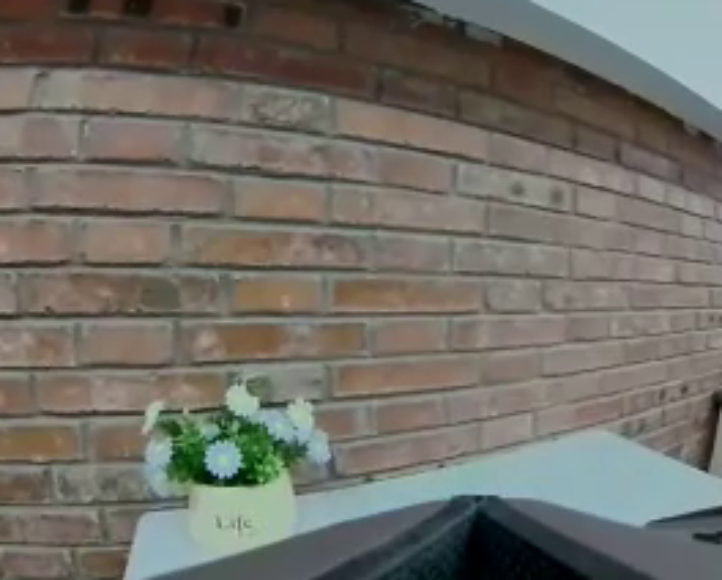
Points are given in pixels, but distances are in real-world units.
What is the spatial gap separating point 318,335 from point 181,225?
0.213m

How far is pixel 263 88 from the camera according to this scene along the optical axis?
49.8cm

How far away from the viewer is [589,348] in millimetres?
686

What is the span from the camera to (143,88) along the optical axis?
0.459 metres

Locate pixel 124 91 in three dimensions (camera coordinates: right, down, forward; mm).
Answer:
(-287, -229, 453)

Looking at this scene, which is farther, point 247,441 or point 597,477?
point 597,477

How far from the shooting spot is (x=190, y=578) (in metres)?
0.072

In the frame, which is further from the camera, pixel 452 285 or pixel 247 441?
pixel 452 285

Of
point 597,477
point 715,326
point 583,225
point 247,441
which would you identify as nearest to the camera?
point 247,441

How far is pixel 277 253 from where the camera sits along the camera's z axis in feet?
1.707

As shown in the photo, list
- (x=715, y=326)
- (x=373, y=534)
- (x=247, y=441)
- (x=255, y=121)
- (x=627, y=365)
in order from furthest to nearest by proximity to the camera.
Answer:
1. (x=715, y=326)
2. (x=627, y=365)
3. (x=255, y=121)
4. (x=247, y=441)
5. (x=373, y=534)

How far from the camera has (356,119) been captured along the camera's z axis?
0.533 meters

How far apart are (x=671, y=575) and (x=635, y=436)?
93.2cm

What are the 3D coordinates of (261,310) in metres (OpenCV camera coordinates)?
(-0.124, 0.025, 0.520)

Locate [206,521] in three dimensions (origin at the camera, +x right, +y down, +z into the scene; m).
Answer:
(-0.177, 0.247, 0.421)

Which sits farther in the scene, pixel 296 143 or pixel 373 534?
pixel 296 143

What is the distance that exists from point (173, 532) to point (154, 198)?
390 millimetres

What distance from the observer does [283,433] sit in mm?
406

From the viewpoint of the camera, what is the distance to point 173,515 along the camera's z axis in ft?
1.596

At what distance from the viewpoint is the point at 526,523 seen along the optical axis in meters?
0.083

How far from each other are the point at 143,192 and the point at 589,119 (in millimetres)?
714

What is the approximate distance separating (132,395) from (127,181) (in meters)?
0.247

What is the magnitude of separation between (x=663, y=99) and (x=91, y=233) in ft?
3.074
